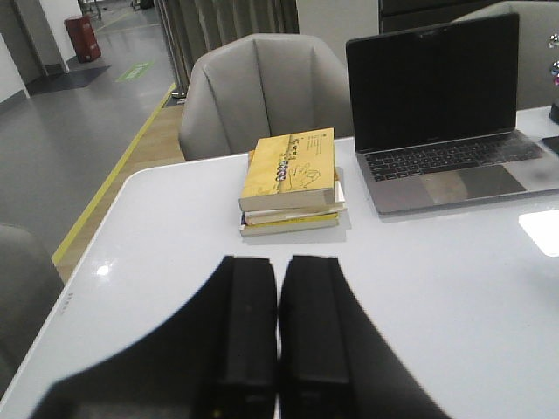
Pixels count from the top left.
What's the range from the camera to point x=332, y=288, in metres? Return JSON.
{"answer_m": 0.098}
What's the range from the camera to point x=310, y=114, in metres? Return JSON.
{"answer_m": 1.176}
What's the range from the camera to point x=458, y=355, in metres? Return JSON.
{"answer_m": 0.440}
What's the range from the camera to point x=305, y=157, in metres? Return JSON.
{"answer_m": 0.720}
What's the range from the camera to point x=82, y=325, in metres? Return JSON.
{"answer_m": 0.560}
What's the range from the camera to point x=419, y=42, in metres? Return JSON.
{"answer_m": 0.753}
